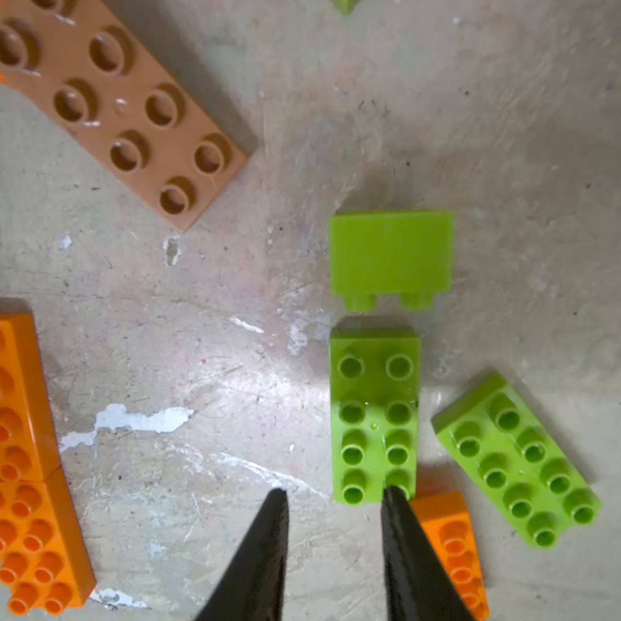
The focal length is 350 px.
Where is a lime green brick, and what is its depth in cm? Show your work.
Location: (490, 432)
Edges: (462, 396), (566, 529)
Apparent size = √((566 − 462)² + (529 − 396)²) = 169 px
True size ≈ 6.4 cm
Distance from the camera = focal length × true size ÷ apparent size = 350 × 6.4 ÷ 169 = 13.3 cm
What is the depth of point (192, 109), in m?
0.098
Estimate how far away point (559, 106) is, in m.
0.107
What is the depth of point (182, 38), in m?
0.106
